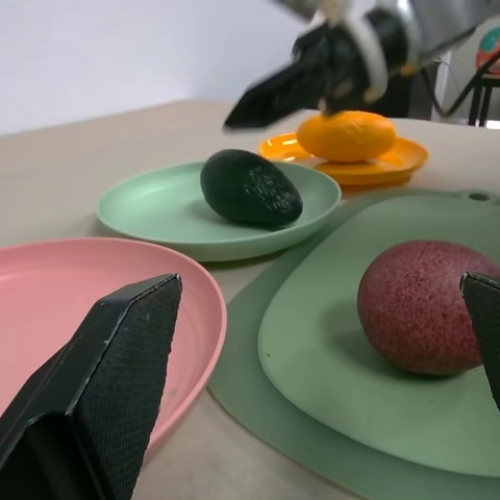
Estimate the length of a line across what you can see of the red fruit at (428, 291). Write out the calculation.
Physical span ≈ 5.5 cm
Opposite edges: (409, 369), (441, 242)
Apparent span = sqrt((441 - 409)^2 + (369 - 242)^2) = 131 px
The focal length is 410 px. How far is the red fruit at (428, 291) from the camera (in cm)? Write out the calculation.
Distance from the camera = focal length * physical span / apparent span = 410 * 5.5 / 131 = 17.2 cm
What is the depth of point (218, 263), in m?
0.27
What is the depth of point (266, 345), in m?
0.20
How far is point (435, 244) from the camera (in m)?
0.17
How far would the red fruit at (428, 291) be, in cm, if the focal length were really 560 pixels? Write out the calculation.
Distance from the camera = focal length * physical span / apparent span = 560 * 5.5 / 131 = 23.5 cm
